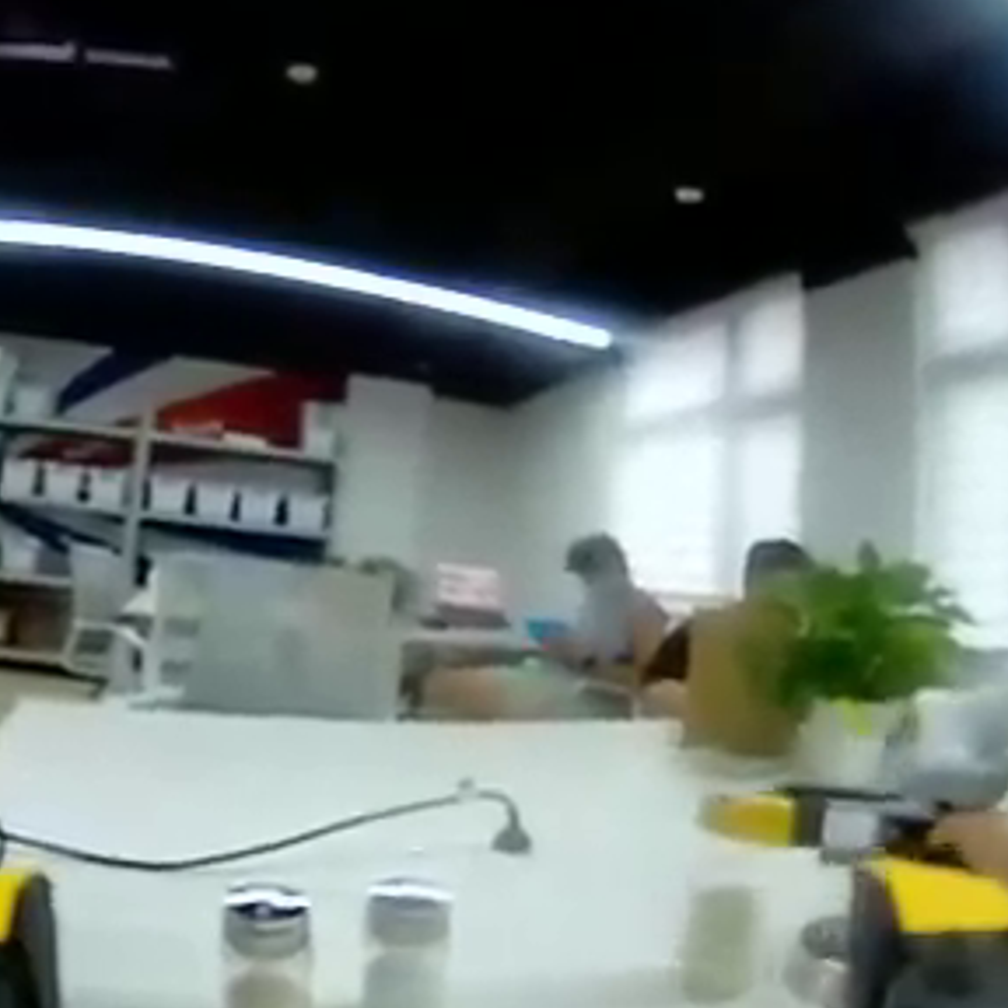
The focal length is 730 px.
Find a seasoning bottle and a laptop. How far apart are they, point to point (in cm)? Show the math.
Seasoning bottle: at (264, 918), depth ~ 31.0 cm
Laptop: at (292, 638), depth ~ 168.2 cm
Difference in the image plane ~ 29.5 cm
Depth difference = 168.2 - 31.0 = 137.2 cm
Distance = sqrt(difference in the image plane**2 + depth difference**2) = sqrt(29.5**2 + 137.2**2) = 140.3 cm
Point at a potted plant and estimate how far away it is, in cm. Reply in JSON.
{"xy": [876, 621], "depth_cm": 96.3}
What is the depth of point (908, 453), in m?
2.54
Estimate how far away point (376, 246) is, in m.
3.75
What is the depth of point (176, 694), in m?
1.60
